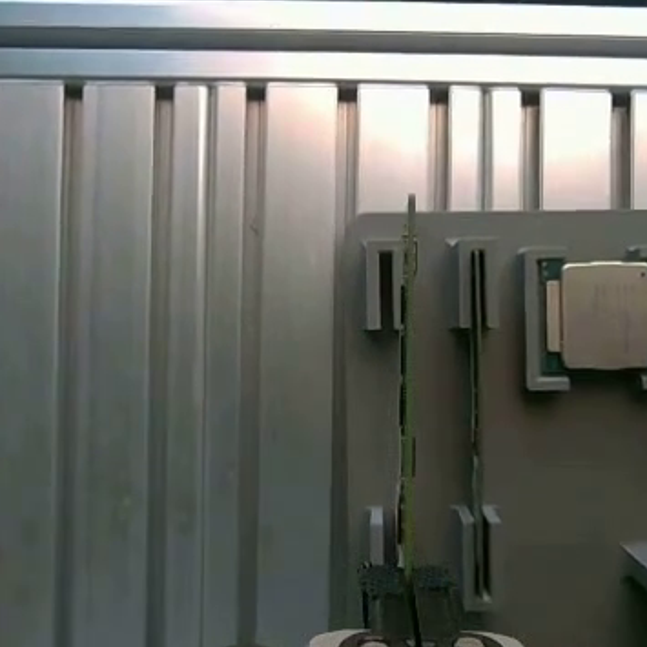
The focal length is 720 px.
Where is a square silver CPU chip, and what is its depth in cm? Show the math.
Location: (609, 312)
Endpoints: (608, 261), (608, 369)
Apparent size = 369 - 261 = 108 px
Physical size ≈ 4.3 cm
Distance from the camera = focal length · physical size / apparent size = 720 · 4.3 / 108 = 28.7 cm
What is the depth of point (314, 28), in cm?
31.1
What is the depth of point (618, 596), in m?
0.301
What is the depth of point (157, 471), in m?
0.307
